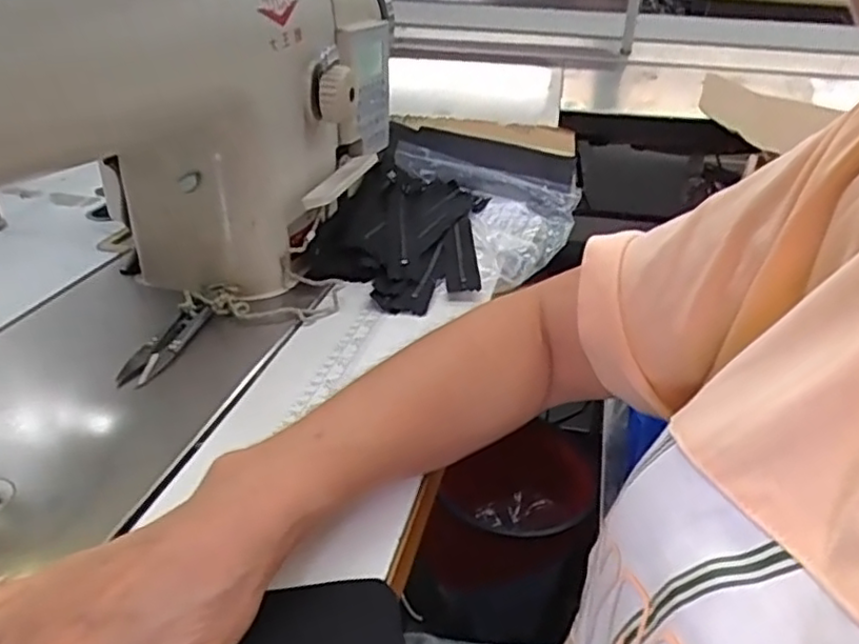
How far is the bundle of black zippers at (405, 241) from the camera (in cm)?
58.2
